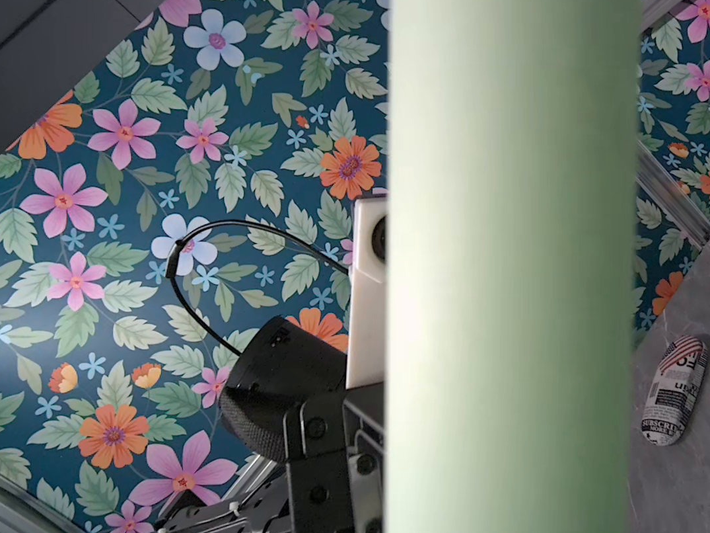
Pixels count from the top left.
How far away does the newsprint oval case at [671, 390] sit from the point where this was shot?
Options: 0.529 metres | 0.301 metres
0.529 metres
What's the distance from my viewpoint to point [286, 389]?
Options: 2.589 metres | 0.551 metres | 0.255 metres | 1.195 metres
0.255 metres
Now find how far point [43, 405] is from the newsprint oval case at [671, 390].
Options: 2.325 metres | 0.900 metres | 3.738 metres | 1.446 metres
0.900 metres
